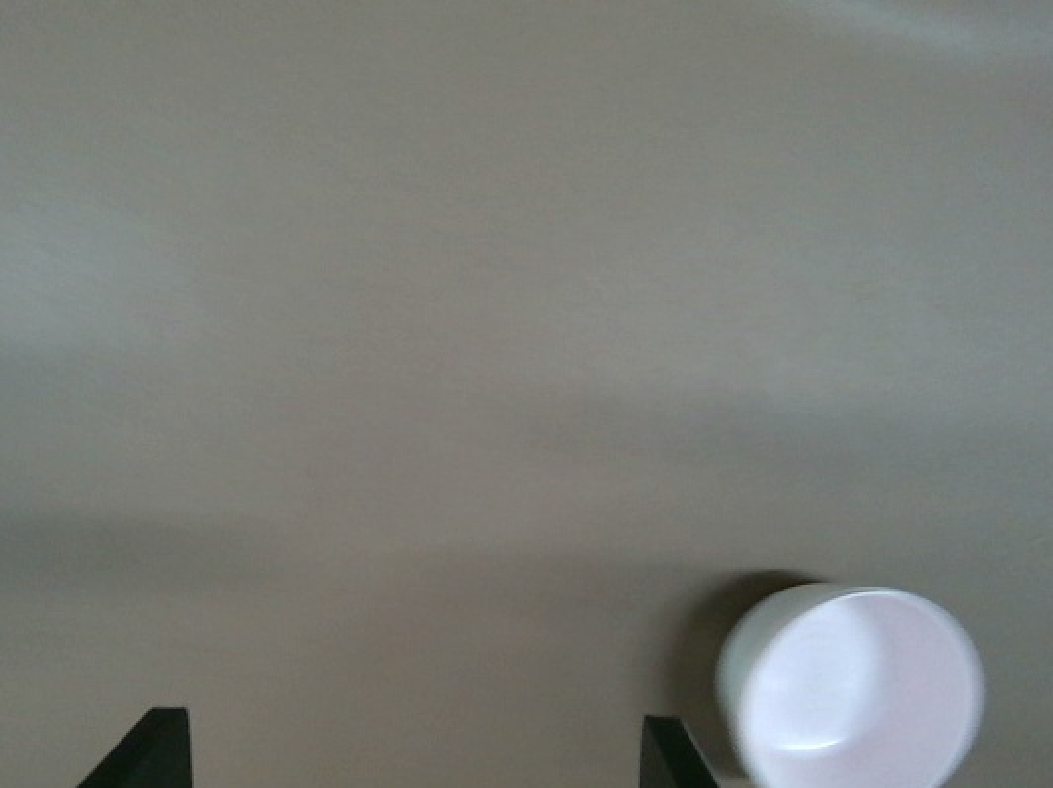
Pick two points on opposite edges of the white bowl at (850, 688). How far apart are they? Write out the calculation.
True span ~ 12.1 cm
Opposite edges: (722, 703), (982, 703)
Apparent span = 982 - 722 = 260 px
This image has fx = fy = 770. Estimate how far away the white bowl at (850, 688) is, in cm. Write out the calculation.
Distance = focal length * true span / apparent span = 770 * 12.1 / 260 = 35.8 cm
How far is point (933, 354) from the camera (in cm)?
39.1
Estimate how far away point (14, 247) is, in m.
0.345
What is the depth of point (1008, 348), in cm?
39.5
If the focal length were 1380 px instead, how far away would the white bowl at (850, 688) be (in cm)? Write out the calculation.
Distance = focal length * true span / apparent span = 1380 * 12.1 / 260 = 64.2 cm
